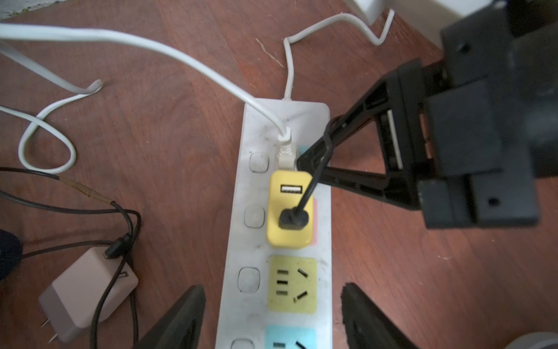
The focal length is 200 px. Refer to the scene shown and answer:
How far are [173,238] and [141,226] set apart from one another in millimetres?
33

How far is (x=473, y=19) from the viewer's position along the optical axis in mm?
67

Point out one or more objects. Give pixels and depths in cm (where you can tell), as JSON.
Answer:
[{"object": "brown desk", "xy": [169, 127], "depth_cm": 20.2}, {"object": "power strip", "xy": [250, 247], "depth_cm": 14.3}, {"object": "black cable", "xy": [314, 178]}, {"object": "white plug", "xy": [285, 147], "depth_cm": 14.6}]

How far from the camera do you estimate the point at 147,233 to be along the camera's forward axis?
6.88 inches

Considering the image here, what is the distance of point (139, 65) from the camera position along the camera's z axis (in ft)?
0.730

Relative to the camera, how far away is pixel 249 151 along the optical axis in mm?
165

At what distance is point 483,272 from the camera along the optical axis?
169 mm

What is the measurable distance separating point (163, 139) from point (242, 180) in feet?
0.341

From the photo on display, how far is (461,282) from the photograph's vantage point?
0.546 feet

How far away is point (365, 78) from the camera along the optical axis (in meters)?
0.219

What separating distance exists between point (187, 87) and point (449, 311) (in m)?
0.316

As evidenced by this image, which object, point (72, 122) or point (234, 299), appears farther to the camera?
point (72, 122)

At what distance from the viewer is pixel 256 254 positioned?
14.1 centimetres

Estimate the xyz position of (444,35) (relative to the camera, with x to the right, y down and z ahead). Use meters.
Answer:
(0.063, -0.049, 0.073)

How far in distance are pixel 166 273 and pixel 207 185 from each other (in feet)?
0.254

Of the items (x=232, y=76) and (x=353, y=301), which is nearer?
(x=353, y=301)

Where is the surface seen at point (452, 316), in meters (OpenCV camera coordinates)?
(0.145, 0.109, 0.160)

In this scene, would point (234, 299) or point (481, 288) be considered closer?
point (234, 299)
